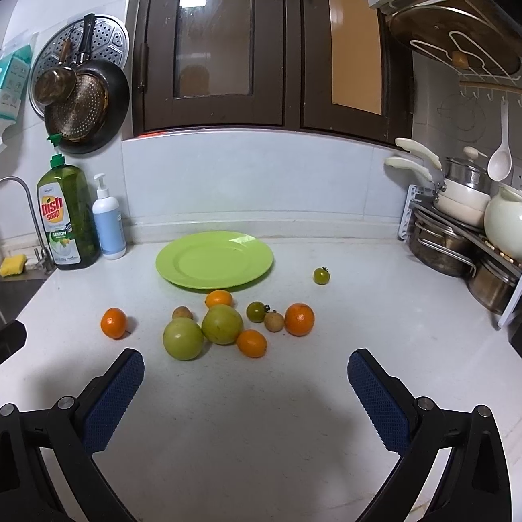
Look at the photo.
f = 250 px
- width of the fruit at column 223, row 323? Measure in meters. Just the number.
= 0.048
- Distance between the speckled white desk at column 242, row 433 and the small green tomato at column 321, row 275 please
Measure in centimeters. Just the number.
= 28.4
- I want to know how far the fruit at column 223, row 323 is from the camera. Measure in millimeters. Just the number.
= 277
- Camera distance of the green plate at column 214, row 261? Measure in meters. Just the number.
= 0.466
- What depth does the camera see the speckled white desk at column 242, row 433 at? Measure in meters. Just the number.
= 0.202
